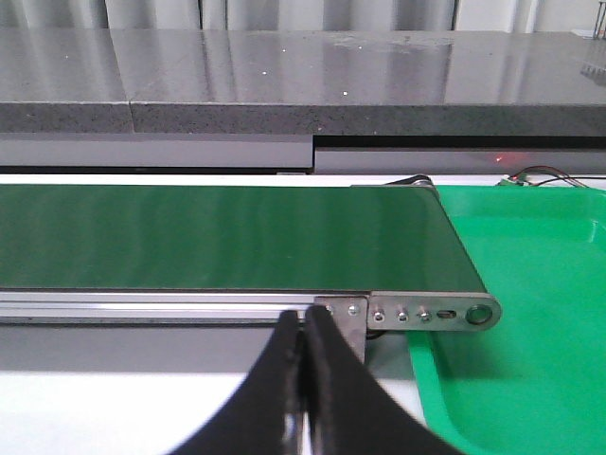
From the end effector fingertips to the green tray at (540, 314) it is 31.5 cm.
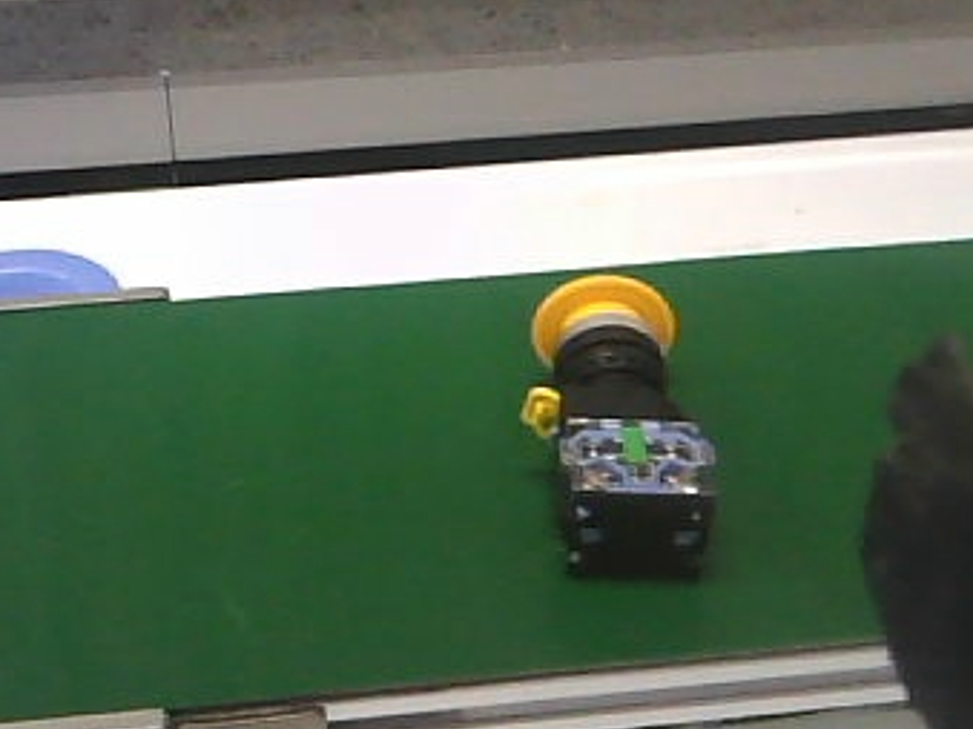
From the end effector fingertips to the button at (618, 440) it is 23.1 cm.
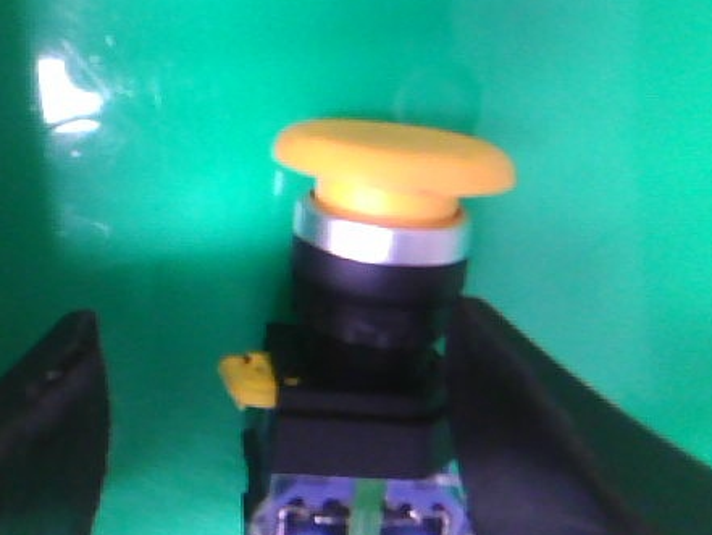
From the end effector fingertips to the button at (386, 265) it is 2.2 cm.
